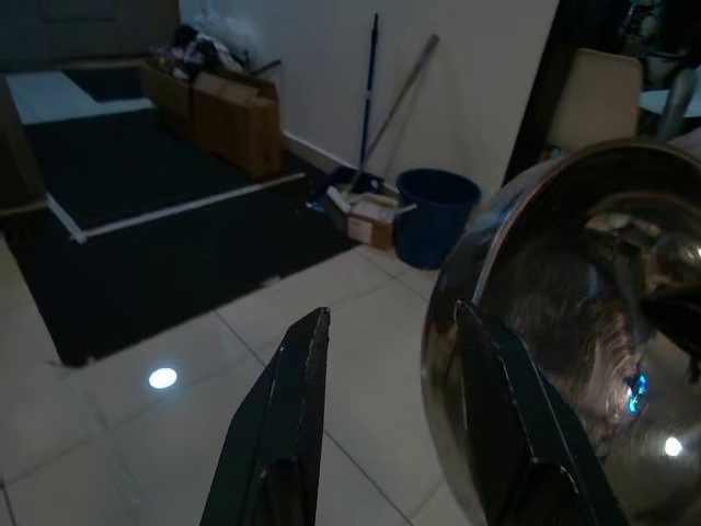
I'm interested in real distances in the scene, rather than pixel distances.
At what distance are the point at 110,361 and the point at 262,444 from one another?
1144 millimetres

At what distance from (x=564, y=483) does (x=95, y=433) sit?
1.056m

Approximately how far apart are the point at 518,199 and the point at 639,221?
0.089 metres

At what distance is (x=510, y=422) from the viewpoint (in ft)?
0.246

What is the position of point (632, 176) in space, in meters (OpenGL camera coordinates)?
(0.107, 0.033, -0.173)

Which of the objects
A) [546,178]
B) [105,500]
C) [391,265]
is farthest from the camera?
[391,265]

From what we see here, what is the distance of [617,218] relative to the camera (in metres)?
0.188

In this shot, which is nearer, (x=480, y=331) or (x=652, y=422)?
(x=480, y=331)

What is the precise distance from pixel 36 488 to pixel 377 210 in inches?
43.98

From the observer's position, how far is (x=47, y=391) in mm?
967

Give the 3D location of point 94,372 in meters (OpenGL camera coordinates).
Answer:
(-0.594, -0.252, -1.016)

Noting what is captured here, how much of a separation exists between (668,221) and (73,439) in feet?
3.466

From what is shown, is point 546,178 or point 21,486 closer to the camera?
point 546,178

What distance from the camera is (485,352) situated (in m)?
0.089

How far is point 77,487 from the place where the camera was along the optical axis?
2.717ft

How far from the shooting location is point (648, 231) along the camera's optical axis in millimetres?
188

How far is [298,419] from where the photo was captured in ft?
0.243

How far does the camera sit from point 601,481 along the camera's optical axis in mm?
65

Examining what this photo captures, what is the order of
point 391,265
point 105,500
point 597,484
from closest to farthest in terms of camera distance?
point 597,484 → point 105,500 → point 391,265

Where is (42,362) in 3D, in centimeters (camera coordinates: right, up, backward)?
(-72.0, -23.2, -102.5)

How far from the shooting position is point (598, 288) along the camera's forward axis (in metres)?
0.190

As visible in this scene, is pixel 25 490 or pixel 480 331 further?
pixel 25 490

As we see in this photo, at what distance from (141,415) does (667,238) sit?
1011mm
